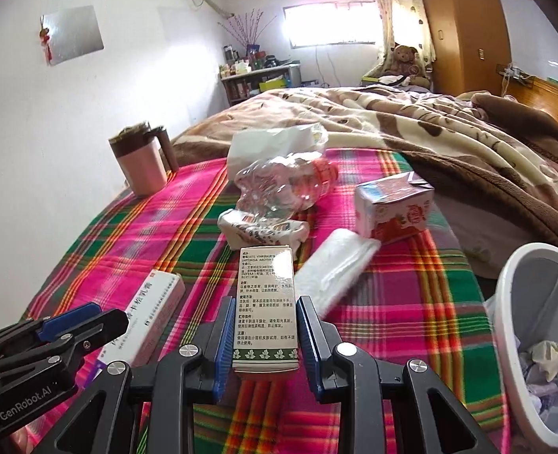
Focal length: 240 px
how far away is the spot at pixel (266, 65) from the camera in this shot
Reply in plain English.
In camera coordinates, the spot at pixel (266, 65) has a depth of 210.3 cm.
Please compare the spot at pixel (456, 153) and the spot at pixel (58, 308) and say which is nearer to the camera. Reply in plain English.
Comparing how far the spot at pixel (456, 153) and the spot at pixel (58, 308) are from the camera, the nearer is the spot at pixel (58, 308).
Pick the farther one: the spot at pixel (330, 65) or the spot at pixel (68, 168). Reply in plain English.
Depth comparison of the spot at pixel (330, 65) and the spot at pixel (68, 168): the farther is the spot at pixel (330, 65).
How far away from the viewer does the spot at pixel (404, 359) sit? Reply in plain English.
The range from the camera to the spot at pixel (404, 359) is 13.0 cm.
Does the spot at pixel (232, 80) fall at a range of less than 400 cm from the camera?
yes
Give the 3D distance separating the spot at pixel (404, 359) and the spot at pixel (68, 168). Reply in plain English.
The spot at pixel (68, 168) lies at a distance from the spot at pixel (404, 359) of about 140.6 cm.
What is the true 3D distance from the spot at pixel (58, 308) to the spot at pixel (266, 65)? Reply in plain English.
The direct distance between the spot at pixel (58, 308) and the spot at pixel (266, 65) works out to 259.4 cm.
